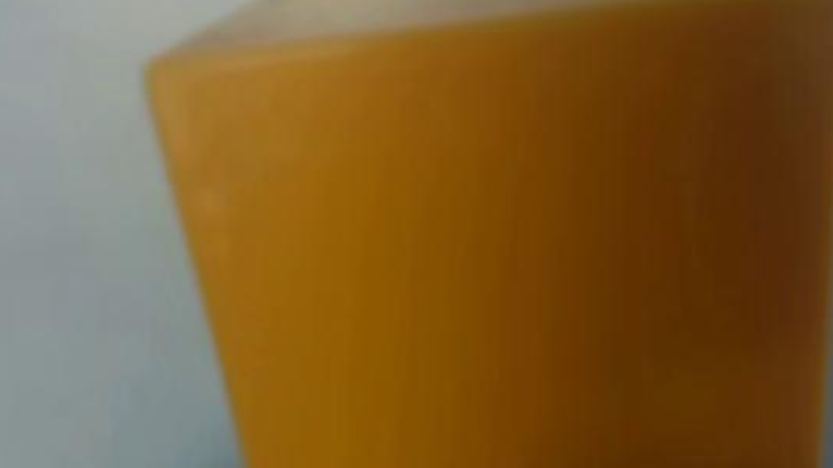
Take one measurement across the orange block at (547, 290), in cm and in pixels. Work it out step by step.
Physical size ≈ 4.9 cm
Edges: (202, 290), (832, 290)
Size in pixels = 832 - 202 = 630 px
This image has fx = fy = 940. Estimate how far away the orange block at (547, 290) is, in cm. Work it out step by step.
Distance = focal length · physical size / size in pixels = 940 · 4.9 / 630 = 7.3 cm
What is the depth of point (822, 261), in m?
0.072
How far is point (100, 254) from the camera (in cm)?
12.2
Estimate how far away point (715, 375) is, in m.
0.076
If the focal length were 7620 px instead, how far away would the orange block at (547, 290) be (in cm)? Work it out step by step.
Distance = focal length · physical size / size in pixels = 7620 · 4.9 / 630 = 59.3 cm
